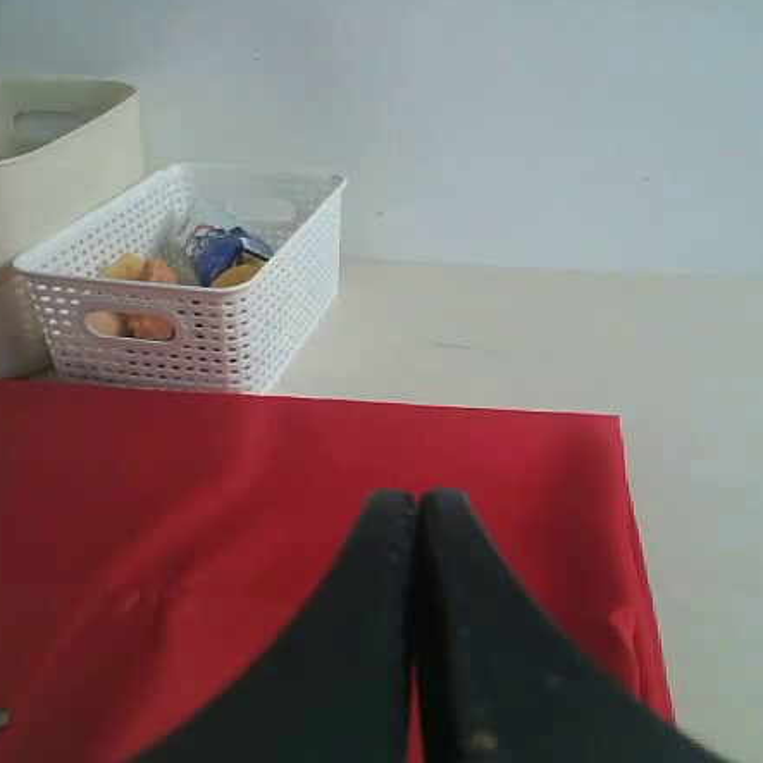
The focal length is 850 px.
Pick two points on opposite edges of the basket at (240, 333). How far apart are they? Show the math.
Real size ~ 21.5 cm
Opposite edges: (14, 264), (335, 287)
Size in the image = sqrt((335 - 14)**2 + (287 - 264)**2) = 322 px
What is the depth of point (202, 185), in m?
0.667
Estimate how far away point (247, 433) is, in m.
0.469
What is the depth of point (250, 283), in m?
0.468
